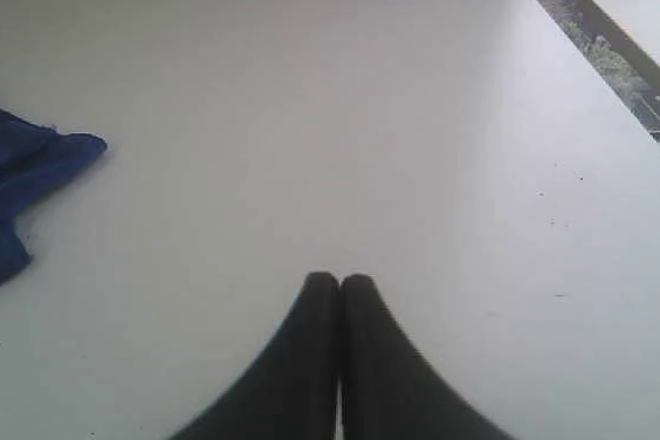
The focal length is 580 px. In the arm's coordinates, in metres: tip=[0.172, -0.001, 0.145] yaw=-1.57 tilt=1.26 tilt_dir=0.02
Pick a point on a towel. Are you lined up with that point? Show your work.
Towel: at (13, 183)
Spot straight below the gripper: below the picture
Offset right in the picture ≈ -0.204 m
Offset up in the picture ≈ 0.205 m
Picture right, in the arm's axes = (cos(yaw), sin(yaw)) = (cos(-1.57), sin(-1.57)) = (0.001, -1.000)
Picture up, in the arm's axes = (-sin(yaw), cos(yaw)) = (1.000, 0.001)
Move = offset right · picture right + offset up · picture up = -0.204 · (0.001, -1.000) + 0.205 · (1.000, 0.001) = (0.205, 0.204) m
Target = tip + move = (0.172, -0.001) + (0.205, 0.204) = (0.377, 0.203) m
Distance to move = √(0.205² + 0.204²) = 0.289 m
Lined up (within 0.02 m)? 0.289 ≥ 0.02, so no
